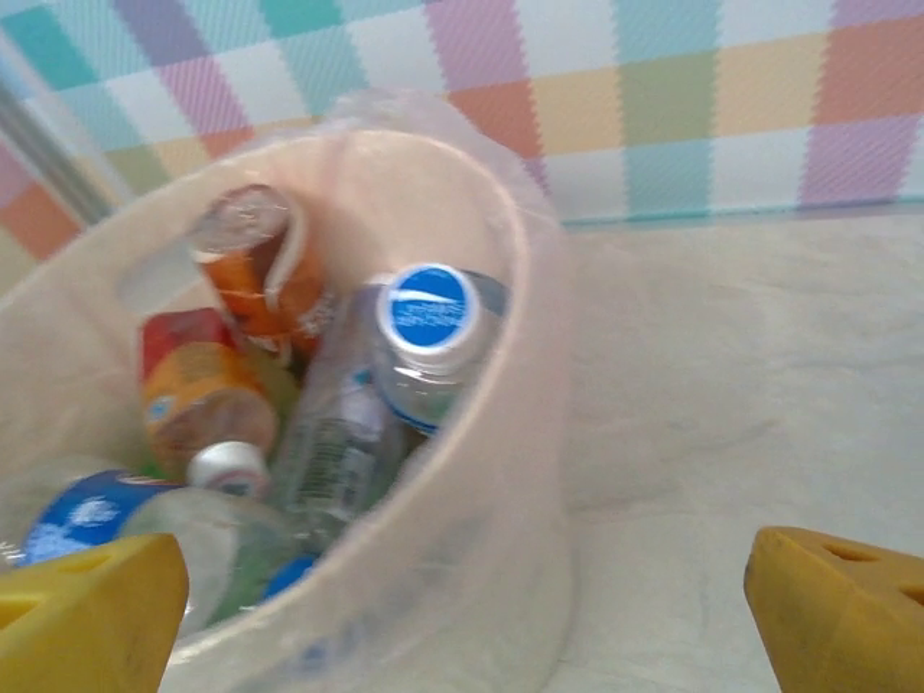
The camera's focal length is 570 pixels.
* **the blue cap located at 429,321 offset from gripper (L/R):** left: 1.0 centimetres
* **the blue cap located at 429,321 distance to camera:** 17.3 centimetres
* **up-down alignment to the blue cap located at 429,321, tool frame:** up: 0.3 centimetres
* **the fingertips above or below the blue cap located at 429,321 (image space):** below
